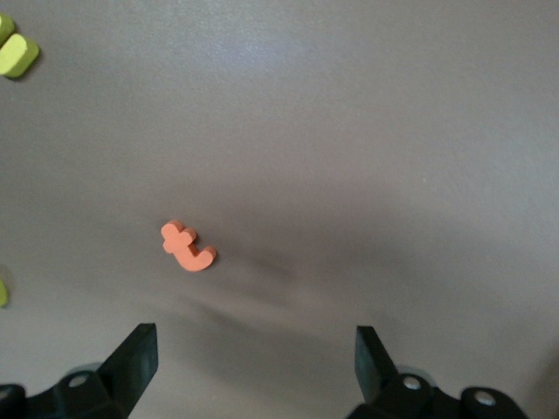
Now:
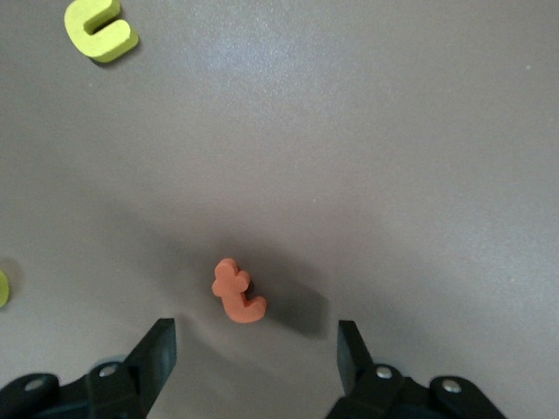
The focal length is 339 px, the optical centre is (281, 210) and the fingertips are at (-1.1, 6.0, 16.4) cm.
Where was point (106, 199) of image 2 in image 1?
[58, 195]
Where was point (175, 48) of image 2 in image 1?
[76, 47]
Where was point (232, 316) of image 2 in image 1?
[187, 267]
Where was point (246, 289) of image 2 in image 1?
[192, 241]
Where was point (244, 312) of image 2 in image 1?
[195, 262]
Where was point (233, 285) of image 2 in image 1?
[180, 241]
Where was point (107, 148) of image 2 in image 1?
[45, 151]
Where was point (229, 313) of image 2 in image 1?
[183, 265]
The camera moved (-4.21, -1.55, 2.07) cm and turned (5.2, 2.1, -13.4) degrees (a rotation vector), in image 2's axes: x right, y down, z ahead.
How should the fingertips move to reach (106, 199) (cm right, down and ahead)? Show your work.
Match in image 1: (58, 195)
Lens distortion: small
Without the rotation = (58, 195) rotated by (-5.2, -2.1, 13.4) degrees = (48, 172)
Disparity in x = 48 − 106 = -58 px
Pixels from centre = 48 − 281 = -233 px
Depth = (focal length × move right − pixels from centre × move ahead) / disparity = (339 × (-4.21) − (-233) × 2.07) / (-58) = (-1427.19 − (-482.31)) / (-58) = -944.88 / (-58) = 16.3 cm
Right of the camera = (x − centre x) × depth / focal length = (106 − 281) × 16.3 / 339 = -8.4 cm
Down from the camera = (y − centre y) × depth / focal length = (199 − 210) × 16.3 / 339 = -0.5 cm
From the fingertips = (right, down, depth) − fingertips = (-8.4, -0.5, 16.3) − (-1.1, 6.0, 16.4) = (-7.3, -6.5, -0.1) cm
If I closed now, would that point be between the fingertips? no
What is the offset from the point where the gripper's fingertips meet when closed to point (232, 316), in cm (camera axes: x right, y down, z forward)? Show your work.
Match in image 1: (187, 267)
Lens distortion: small
Without the rotation = (187, 267) rotated by (-5.2, -2.1, 13.4) degrees = (157, 274)
Disparity in x = 157 − 232 = -75 px
Pixels from centre = 157 − 281 = -124 px
Depth = (focal length × move right − pixels from centre × move ahead) / disparity = (339 × (-4.21) − (-124) × 2.07) / (-75) = (-1427.19 − (-256.68)) / (-75) = -1170.51 / (-75) = 15.6 cm
Right of the camera = (x − centre x) × depth / focal length = (232 − 281) × 15.6 / 339 = -2.3 cm
Down from the camera = (y − centre y) × depth / focal length = (316 − 210) × 15.6 / 339 = 4.9 cm
From the fingertips = (right, down, depth) − fingertips = (-2.3, 4.9, 15.6) − (-1.1, 6.0, 16.4) = (-1.2, -1.1, -0.8) cm
If I closed now, would that point be between the fingertips? maybe
